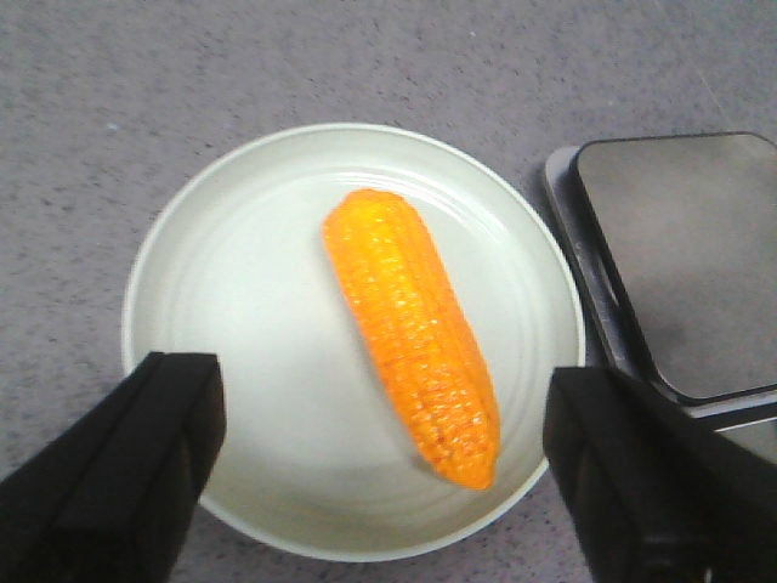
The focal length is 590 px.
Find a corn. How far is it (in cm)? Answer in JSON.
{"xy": [412, 347], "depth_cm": 24.1}
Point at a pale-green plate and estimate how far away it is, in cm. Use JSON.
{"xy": [249, 273], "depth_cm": 28.0}
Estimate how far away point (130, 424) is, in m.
0.087
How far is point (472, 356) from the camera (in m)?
0.246
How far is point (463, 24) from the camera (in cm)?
39.5
